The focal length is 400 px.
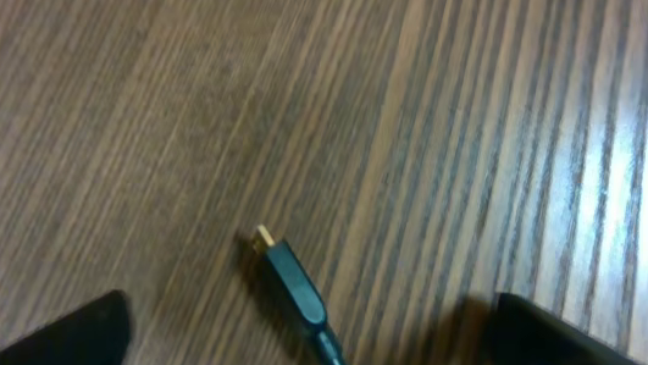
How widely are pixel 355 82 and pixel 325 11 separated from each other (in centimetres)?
2.5

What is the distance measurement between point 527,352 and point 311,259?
5.3cm

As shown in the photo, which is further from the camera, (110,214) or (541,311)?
(110,214)

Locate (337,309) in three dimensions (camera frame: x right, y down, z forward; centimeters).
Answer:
(0.3, 3.3, 10.3)

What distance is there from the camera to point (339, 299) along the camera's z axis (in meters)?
0.104

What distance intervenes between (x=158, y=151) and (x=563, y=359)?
0.354 feet

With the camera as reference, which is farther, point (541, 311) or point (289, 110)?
point (289, 110)

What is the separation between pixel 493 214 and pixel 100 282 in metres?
0.108

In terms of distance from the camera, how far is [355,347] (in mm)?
102

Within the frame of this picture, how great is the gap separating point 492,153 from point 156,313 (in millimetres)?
100

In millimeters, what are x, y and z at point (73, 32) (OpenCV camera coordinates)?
(-80, -48, 122)

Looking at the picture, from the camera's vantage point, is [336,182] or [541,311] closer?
[541,311]

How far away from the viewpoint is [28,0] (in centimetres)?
12.5

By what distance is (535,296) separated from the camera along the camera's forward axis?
0.101 m

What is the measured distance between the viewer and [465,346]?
100 millimetres

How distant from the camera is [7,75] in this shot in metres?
0.121

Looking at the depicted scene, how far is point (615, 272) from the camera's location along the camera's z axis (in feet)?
0.331

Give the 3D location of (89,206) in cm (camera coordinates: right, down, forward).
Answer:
(-6.7, 0.7, 11.2)

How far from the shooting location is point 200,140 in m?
0.113

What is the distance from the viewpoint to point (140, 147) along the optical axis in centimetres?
11.4
